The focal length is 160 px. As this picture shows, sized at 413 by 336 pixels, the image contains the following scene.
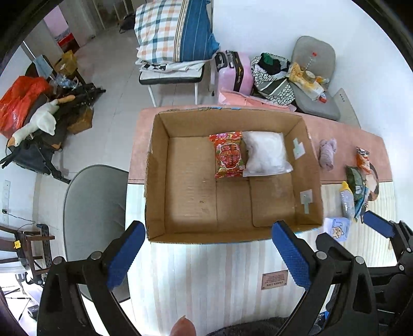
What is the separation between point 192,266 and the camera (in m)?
0.327

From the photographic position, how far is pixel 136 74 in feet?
4.643

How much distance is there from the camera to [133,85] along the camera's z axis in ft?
4.488

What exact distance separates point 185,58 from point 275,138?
0.824m

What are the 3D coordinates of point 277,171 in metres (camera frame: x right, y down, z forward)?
(0.160, -0.009, 0.337)

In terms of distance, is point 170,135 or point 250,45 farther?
point 250,45

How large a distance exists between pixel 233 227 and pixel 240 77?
864 mm

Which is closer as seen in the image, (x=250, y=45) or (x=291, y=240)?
(x=291, y=240)

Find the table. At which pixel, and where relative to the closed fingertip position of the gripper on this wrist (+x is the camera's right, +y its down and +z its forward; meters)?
(206,272), offset (-0.001, 0.192, 0.193)

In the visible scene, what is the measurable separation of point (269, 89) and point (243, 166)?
806 millimetres

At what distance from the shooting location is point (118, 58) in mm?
1551

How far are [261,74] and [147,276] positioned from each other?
115.9 cm

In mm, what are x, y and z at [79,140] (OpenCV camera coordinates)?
(-1327, -367, 1206)

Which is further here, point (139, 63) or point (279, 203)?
point (139, 63)

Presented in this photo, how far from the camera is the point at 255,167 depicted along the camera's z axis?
0.333m

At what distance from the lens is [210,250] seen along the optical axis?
0.338 metres

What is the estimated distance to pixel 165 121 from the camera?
0.329m

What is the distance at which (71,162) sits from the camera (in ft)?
3.753
